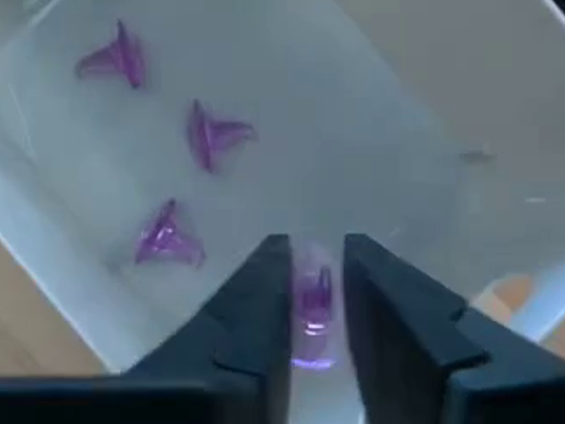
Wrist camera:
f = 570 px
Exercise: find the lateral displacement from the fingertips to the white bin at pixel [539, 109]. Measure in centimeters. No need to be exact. 6 cm right
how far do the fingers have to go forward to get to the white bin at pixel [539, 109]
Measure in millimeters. 57 mm
